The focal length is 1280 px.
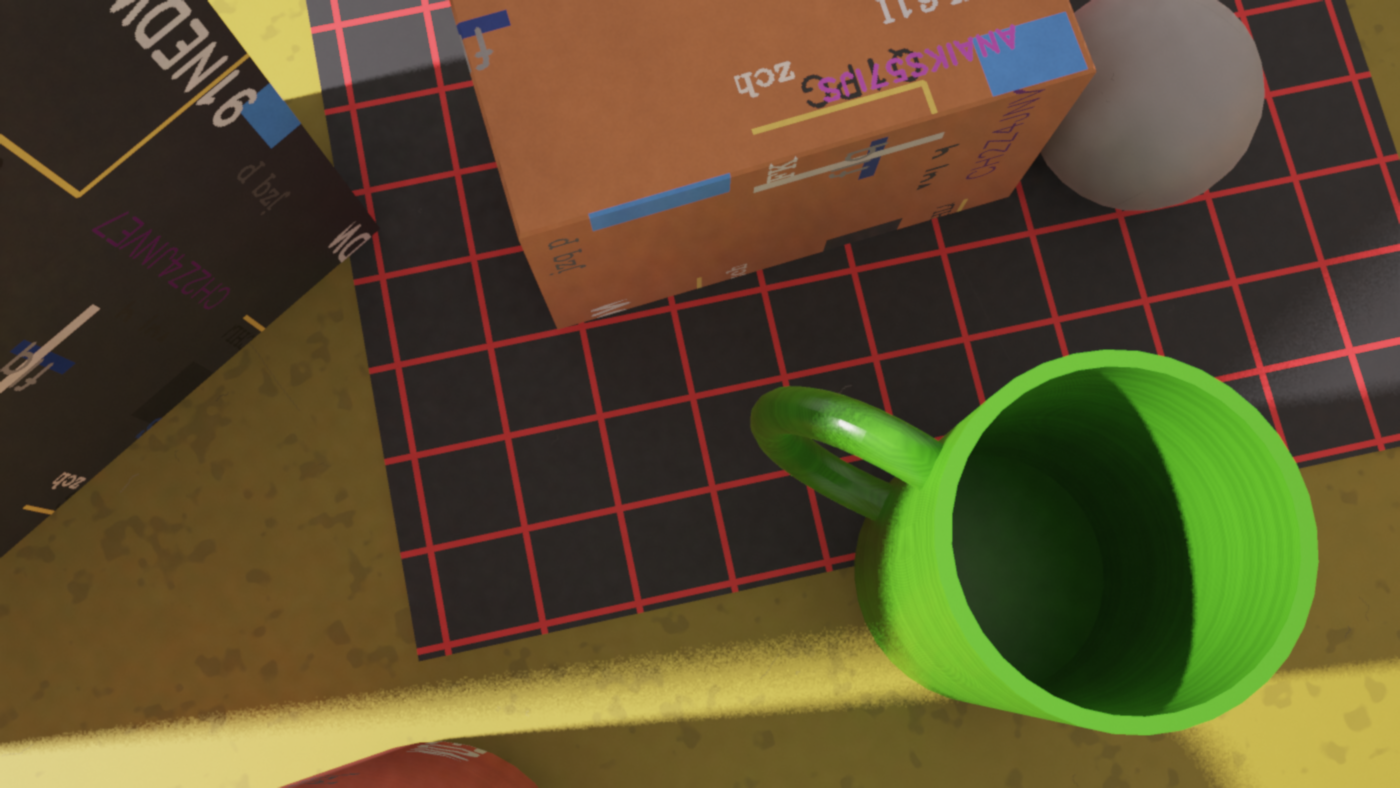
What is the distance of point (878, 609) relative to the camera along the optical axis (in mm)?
301

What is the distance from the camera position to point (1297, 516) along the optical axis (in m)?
0.223

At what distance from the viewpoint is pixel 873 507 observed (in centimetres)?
30.5

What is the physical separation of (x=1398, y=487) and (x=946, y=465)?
7.18 inches

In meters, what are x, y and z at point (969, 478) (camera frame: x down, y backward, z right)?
(0.022, -0.334, 0.070)

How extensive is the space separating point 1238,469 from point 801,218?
120 mm

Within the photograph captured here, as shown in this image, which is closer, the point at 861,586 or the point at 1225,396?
the point at 1225,396

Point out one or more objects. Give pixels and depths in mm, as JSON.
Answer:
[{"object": "ball", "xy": [1158, 103], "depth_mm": 302}]

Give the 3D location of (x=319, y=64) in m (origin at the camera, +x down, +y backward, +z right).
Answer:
(-0.092, -0.360, -0.107)

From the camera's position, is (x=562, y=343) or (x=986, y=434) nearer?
(x=986, y=434)

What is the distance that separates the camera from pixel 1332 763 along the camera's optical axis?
1.068 feet

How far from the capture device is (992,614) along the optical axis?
1.075 ft

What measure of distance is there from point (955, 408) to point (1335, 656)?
11.6cm

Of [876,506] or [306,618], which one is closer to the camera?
[876,506]

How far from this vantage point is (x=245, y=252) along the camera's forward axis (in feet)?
0.999

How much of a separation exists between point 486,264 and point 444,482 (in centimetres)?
6.0

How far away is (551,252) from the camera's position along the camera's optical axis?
28.2 centimetres

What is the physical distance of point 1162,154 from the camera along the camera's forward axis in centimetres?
30.7
